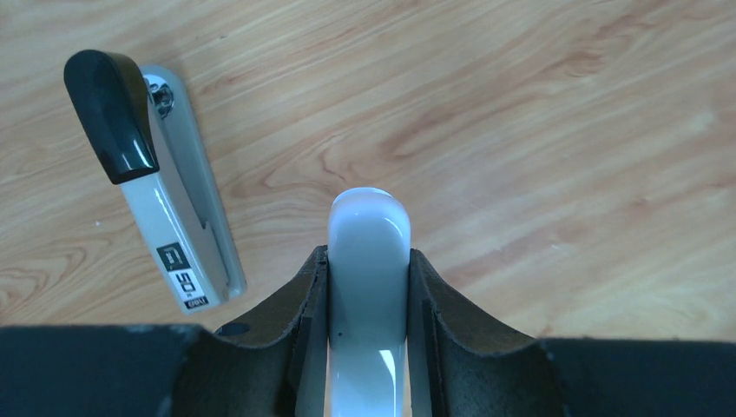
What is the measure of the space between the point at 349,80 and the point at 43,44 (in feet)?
0.630

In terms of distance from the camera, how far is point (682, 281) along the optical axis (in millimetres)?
250

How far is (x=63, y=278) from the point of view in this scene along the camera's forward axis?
0.242 m

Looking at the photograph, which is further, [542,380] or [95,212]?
[95,212]

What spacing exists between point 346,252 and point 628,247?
0.220m

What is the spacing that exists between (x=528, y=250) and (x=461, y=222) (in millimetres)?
48

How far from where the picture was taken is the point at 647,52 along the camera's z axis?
0.240 meters

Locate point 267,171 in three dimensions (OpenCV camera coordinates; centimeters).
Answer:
(-6.9, -2.6, 24.0)

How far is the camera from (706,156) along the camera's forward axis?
0.245 meters

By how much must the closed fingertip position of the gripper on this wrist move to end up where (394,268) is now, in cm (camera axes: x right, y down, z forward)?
(0.8, 0.1, -2.8)

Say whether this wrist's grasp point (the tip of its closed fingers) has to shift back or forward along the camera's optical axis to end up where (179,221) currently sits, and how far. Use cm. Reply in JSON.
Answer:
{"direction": "forward", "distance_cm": 4.8}

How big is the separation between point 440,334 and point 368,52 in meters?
0.205

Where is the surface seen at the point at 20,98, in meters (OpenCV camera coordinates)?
(-0.223, -0.071, 0.234)

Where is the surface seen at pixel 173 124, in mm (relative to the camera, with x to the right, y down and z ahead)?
(-124, -54, 229)

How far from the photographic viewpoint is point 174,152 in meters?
0.230

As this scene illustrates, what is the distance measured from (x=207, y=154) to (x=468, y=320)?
21.1 centimetres

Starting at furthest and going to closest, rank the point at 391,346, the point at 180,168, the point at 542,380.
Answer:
the point at 180,168 > the point at 391,346 > the point at 542,380

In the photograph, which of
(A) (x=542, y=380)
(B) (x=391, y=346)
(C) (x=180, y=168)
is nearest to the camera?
(A) (x=542, y=380)

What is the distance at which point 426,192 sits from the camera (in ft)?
0.798

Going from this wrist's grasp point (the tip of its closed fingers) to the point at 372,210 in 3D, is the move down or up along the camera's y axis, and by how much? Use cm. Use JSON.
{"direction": "up", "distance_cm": 1.8}

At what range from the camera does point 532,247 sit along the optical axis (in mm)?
247

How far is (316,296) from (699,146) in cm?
28.0

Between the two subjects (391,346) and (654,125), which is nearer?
(391,346)

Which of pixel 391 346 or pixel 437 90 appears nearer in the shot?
pixel 391 346

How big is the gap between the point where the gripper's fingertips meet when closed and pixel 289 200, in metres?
0.110

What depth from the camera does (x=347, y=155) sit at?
0.241 meters

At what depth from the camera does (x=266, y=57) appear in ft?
0.772
